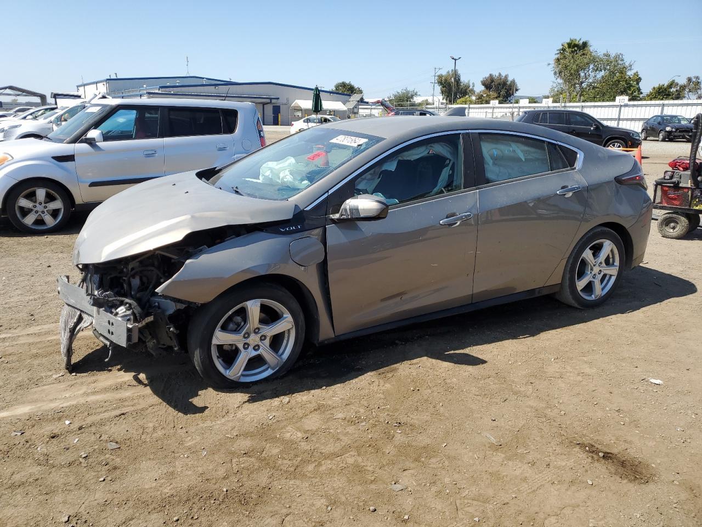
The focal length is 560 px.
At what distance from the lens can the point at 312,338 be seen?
12.7ft

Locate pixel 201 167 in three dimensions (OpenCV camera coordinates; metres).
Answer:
(-2.34, -1.50, 8.78)

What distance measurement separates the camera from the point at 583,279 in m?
5.05

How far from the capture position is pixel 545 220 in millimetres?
4582

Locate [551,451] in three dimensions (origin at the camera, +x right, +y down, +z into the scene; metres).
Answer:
(1.11, 1.04, 3.12)

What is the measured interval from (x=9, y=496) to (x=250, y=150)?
7.08 metres

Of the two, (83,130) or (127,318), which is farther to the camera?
(83,130)

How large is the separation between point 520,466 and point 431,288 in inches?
60.2

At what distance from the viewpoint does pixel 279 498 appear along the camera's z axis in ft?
8.89

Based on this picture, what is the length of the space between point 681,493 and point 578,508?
567 millimetres

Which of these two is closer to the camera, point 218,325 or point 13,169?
point 218,325

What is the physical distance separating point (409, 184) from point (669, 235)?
579 centimetres

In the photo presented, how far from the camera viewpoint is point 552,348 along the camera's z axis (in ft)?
14.5

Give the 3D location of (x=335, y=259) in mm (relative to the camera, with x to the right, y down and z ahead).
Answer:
(-100, -24, 3732)

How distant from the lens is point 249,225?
142 inches

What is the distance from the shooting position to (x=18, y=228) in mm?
7910

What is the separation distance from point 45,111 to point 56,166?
668 inches

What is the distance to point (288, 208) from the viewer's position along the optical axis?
144 inches

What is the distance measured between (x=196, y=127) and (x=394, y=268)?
6.01m

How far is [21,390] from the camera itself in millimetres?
3609

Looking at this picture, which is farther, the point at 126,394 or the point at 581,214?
the point at 581,214

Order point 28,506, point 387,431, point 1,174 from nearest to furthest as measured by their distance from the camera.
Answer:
1. point 28,506
2. point 387,431
3. point 1,174

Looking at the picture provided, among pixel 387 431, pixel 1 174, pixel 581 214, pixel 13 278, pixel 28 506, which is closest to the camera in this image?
pixel 28 506
